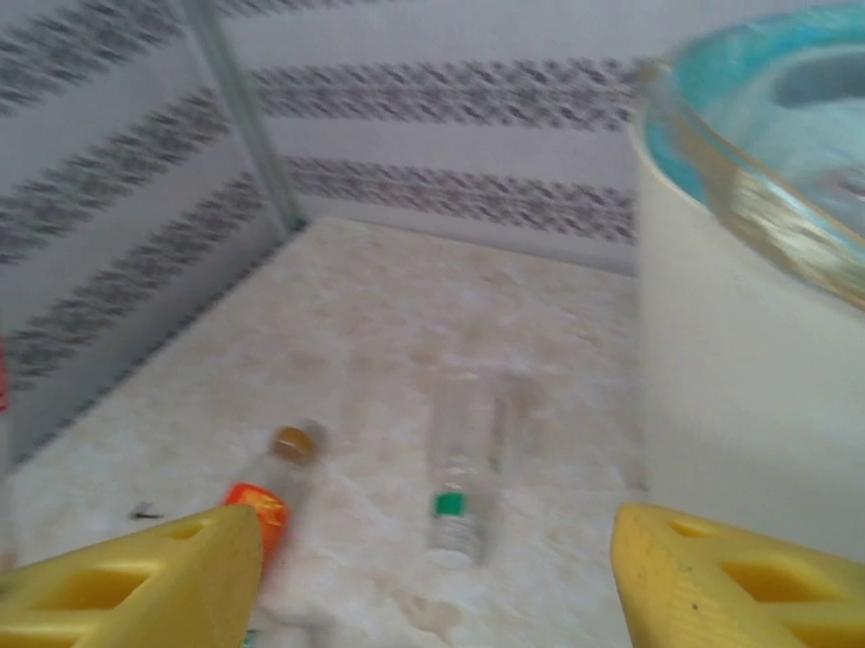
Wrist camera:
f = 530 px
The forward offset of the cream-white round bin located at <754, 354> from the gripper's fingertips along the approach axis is 0.113 m.
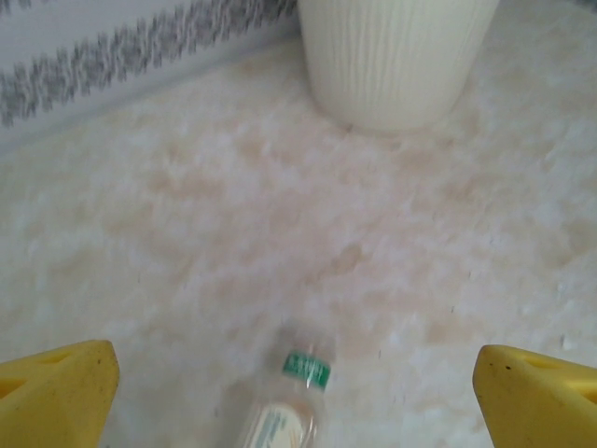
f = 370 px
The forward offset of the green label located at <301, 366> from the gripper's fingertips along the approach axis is 0.156 m.
